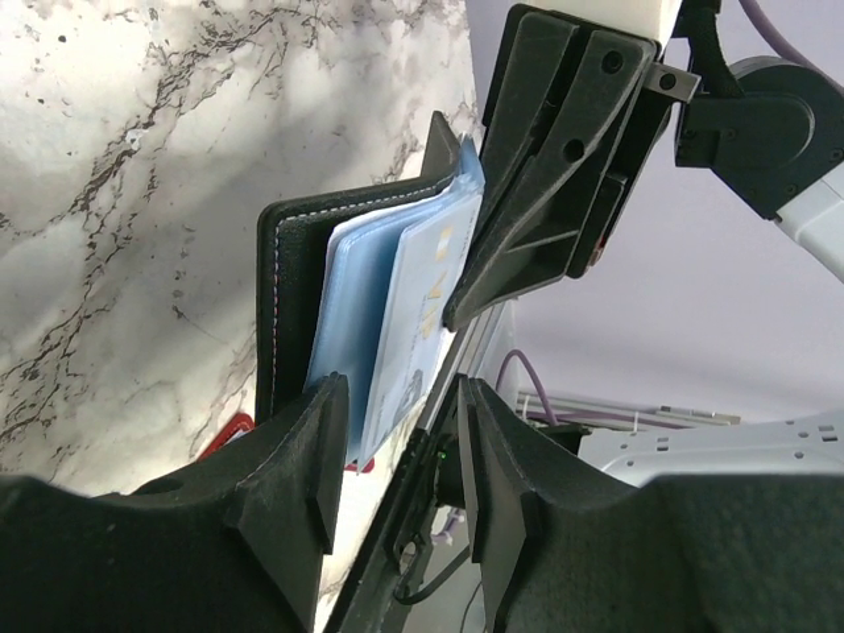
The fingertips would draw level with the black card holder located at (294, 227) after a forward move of 0.8 cm.
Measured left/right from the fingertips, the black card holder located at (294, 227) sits 2.2 cm to the left.
